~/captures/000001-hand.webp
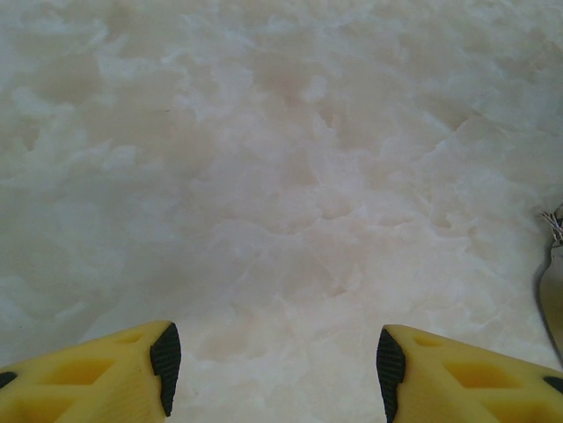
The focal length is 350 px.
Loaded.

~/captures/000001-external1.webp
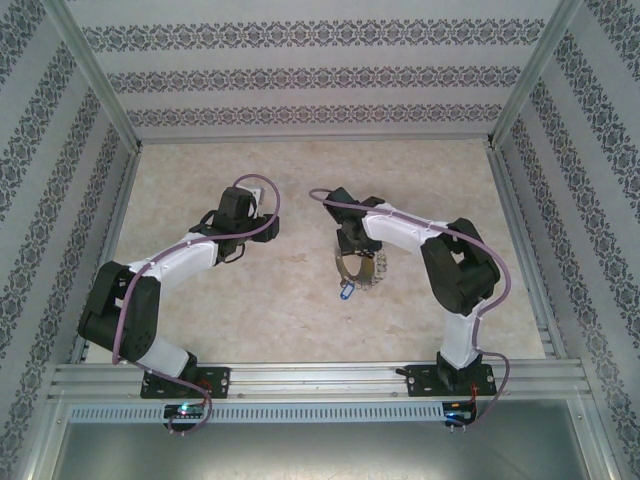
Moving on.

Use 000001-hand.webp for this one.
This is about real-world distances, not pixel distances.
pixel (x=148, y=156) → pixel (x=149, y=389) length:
15.2 cm
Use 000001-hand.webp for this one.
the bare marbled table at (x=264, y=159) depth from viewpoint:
21.4 cm
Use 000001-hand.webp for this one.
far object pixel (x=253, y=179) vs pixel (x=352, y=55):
pixel (x=352, y=55)
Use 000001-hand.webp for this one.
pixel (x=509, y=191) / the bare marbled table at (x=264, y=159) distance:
17.6 cm
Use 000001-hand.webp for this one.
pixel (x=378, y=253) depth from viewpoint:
20.9 cm
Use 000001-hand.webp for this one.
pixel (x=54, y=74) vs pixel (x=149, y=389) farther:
pixel (x=54, y=74)
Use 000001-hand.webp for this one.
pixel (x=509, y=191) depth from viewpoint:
24.2 cm
